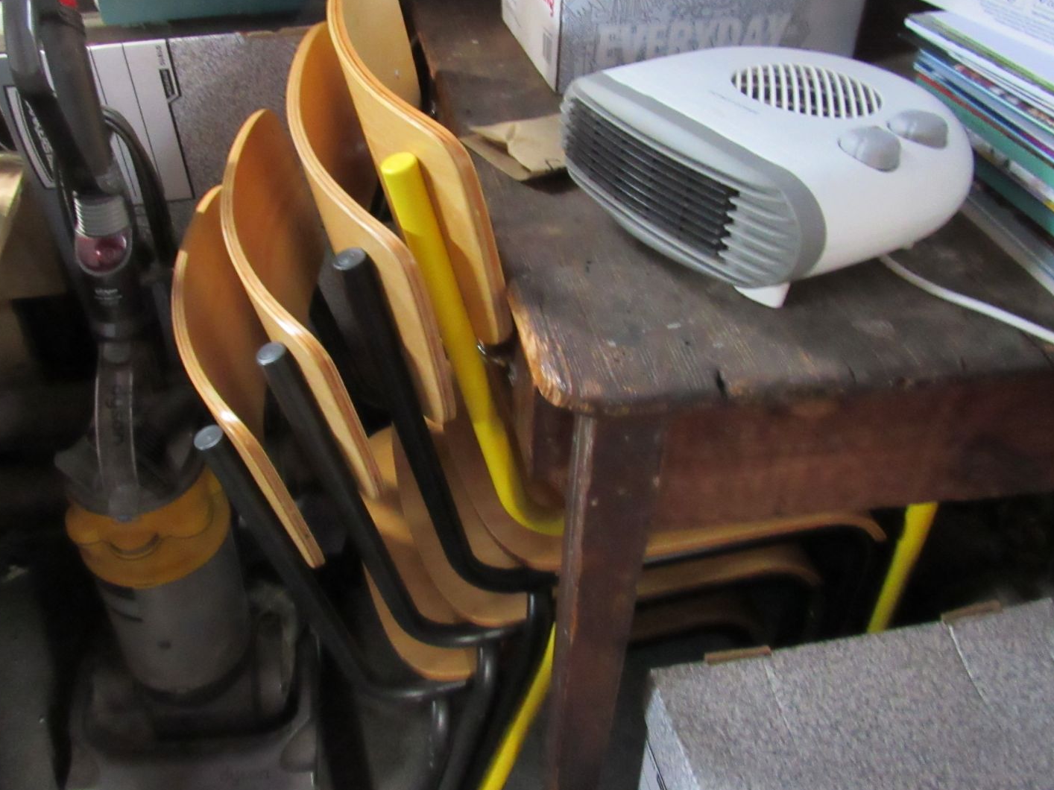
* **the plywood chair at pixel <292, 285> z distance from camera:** 109.9 cm
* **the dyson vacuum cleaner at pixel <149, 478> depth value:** 121.6 cm
